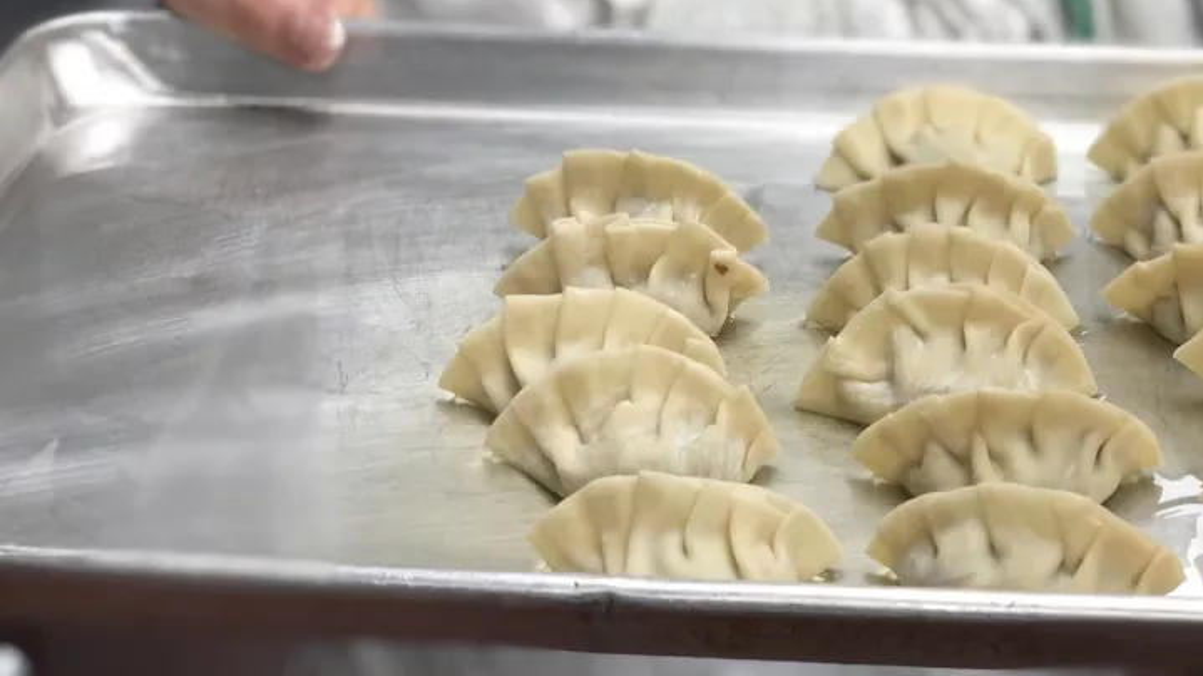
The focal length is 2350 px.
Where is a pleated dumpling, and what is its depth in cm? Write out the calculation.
Position in the image: (683, 532)
Edge pixels: (536, 522), (840, 546)
Apparent size = sqrt((840 - 536)^2 + (546 - 522)^2) = 305 px
Real size: about 8.7 cm
Depth = focal length * real size / apparent size = 2350 * 8.7 / 305 = 67.0 cm
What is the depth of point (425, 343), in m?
0.777
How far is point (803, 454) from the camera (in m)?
0.731
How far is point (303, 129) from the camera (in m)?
0.903
